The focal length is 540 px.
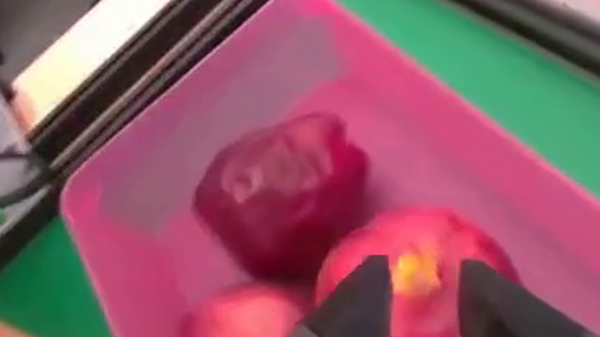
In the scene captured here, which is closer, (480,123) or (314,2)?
(480,123)

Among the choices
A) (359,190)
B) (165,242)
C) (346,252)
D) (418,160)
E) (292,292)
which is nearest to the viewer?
(346,252)

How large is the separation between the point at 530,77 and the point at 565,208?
0.385 feet

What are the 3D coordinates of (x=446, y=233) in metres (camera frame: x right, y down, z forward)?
(0.053, 0.024, 0.190)

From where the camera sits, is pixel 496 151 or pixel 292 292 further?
pixel 292 292

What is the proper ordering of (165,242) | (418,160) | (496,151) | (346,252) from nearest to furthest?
1. (346,252)
2. (496,151)
3. (418,160)
4. (165,242)

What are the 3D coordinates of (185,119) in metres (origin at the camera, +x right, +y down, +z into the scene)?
(-0.066, -0.028, 0.334)

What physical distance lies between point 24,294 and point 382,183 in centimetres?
26.2

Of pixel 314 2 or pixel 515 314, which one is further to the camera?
pixel 314 2

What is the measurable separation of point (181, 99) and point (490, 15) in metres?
0.192

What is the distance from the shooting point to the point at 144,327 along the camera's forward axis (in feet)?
0.899

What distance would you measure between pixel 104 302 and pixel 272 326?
3.49 inches

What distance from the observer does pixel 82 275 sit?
0.381 metres

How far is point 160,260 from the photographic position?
34.6 centimetres

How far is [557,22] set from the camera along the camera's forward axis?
29.0 cm

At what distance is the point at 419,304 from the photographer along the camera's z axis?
179mm

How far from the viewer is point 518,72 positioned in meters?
0.301

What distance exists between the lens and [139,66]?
454mm

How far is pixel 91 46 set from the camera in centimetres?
51.4

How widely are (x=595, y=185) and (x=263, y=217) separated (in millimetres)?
162

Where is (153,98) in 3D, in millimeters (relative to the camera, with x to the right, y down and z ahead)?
(-106, -51, 421)

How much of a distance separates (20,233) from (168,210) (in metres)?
0.126

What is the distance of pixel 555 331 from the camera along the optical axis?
0.069 meters
